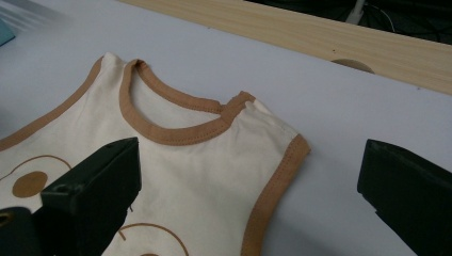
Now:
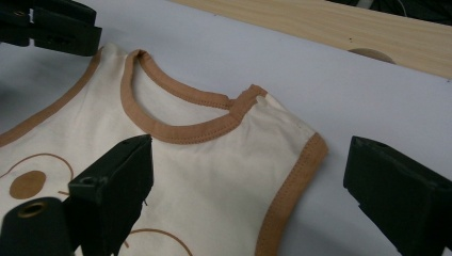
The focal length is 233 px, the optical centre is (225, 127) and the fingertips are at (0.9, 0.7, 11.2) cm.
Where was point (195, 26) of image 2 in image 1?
[190, 37]
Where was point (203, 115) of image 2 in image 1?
[196, 119]
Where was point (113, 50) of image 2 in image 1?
[112, 60]
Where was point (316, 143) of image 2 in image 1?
[298, 143]
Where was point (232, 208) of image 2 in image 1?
[222, 203]
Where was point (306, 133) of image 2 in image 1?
[289, 135]
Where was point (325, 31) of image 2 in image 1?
[311, 43]
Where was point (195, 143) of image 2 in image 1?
[189, 144]
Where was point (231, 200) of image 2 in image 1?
[222, 195]
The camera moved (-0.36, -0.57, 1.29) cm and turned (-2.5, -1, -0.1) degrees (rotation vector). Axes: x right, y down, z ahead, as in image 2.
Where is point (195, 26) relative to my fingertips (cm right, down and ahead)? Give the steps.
Match in image 1: (190, 37)
Lens distortion: small
With the camera's turn undone = (190, 37) rotated by (2.5, 1, 0.1) degrees = (194, 25)
Disparity in x = 194 - 195 = -1 px, too small to triangulate
Estimated depth ≈ 22.9 cm
Right of the camera ≈ -3.0 cm
Down from the camera ≈ -10.1 cm
From the fingertips = (right, down, depth) - fingertips = (-3.0, -10.1, 22.9) - (0.9, 0.7, 11.2) = (-3.9, -10.8, 11.7) cm
Would closing now pinch that exact spot? no
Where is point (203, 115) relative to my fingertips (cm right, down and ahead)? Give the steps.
Match in image 1: (196, 119)
Lens distortion: small
With the camera's turn undone = (196, 119) rotated by (2.5, 1, 0.1) degrees = (200, 109)
Disparity in y = 109 - 115 = -6 px, too small to triangulate
Estimated depth ≈ 16.9 cm
Right of the camera = (x - centre x) · depth / focal length = (203 - 225) · 16.9 / 233 = -1.6 cm
Down from the camera = (y - centre y) · depth / focal length = (115 - 127) · 16.9 / 233 = -0.9 cm
From the fingertips = (right, down, depth) - fingertips = (-1.6, -0.9, 16.9) - (0.9, 0.7, 11.2) = (-2.5, -1.6, 5.7) cm
Would closing now pinch that exact spot? no
